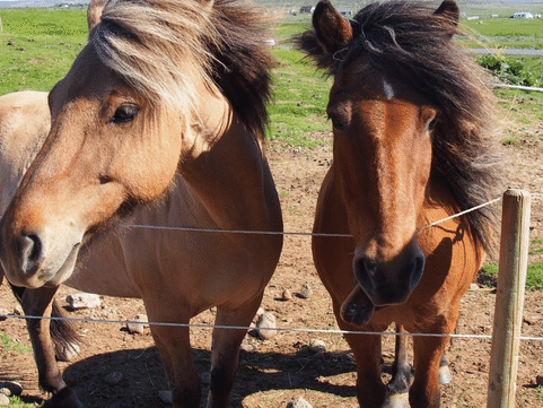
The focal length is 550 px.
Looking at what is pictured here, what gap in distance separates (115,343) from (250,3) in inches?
120

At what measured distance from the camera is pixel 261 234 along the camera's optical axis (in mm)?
2804

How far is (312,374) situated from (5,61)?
686 inches

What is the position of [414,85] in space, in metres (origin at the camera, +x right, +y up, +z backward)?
(0.55, 0.45, -2.09)

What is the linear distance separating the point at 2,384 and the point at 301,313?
2.38m

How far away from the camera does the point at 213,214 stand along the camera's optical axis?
2639 mm

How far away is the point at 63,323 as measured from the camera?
4.24 m

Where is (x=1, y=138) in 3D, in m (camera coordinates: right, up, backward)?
(-1.77, 0.43, -3.64)

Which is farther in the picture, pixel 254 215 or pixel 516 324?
pixel 254 215

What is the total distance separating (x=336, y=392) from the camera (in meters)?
3.86

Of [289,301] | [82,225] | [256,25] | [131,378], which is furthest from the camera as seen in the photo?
[289,301]

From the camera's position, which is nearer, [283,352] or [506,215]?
[506,215]

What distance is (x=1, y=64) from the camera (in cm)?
1743

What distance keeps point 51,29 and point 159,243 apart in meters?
33.2

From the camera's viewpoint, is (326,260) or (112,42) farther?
(326,260)

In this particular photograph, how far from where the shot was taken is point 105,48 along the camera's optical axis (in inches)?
78.1

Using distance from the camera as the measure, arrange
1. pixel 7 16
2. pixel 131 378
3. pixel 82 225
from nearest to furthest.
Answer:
pixel 82 225 < pixel 131 378 < pixel 7 16

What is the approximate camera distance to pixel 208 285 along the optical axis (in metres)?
2.78

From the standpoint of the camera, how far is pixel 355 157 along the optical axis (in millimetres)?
2040

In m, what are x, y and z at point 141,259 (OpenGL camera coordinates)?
(-0.66, -0.28, -2.81)

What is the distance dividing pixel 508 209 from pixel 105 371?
3320mm

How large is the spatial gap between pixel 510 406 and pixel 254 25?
6.47 ft

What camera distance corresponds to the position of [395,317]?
2.74 meters
